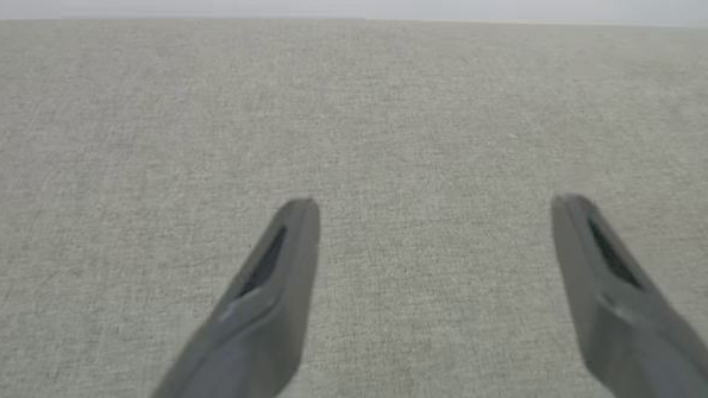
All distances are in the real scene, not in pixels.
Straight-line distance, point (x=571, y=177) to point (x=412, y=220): 84 millimeters.
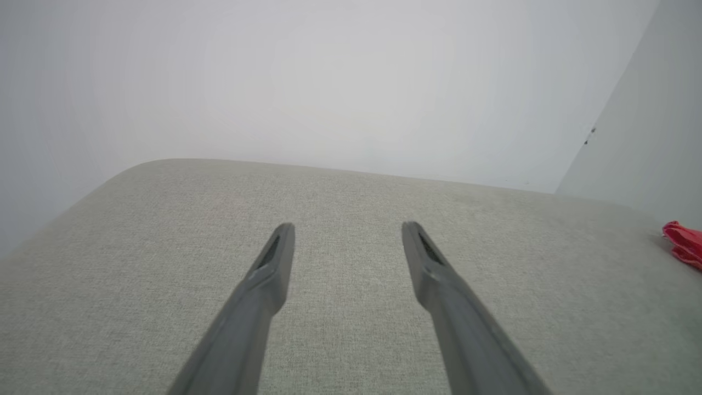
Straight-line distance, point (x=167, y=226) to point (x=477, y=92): 661 millimeters.
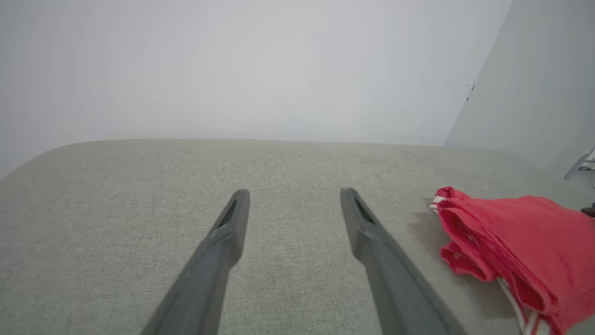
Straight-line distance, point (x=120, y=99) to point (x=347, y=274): 572 millimeters.
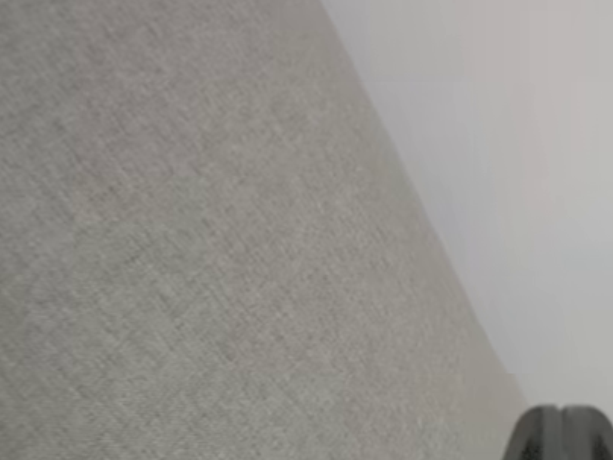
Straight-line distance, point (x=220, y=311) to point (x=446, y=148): 394 millimeters.
